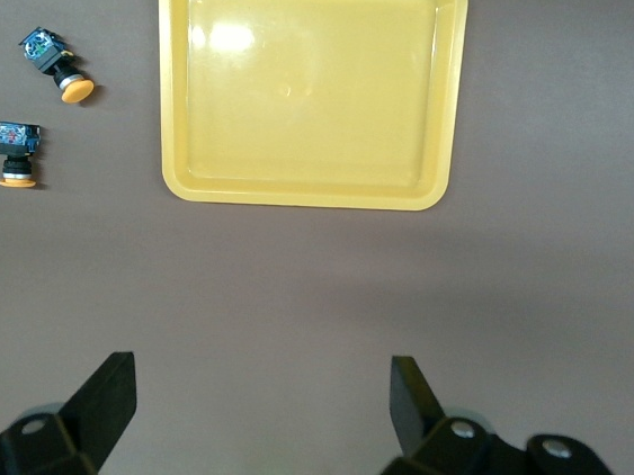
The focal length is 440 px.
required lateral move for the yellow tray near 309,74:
right
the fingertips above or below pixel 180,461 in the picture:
above
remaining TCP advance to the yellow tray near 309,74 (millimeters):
369
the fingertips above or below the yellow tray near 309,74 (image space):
below
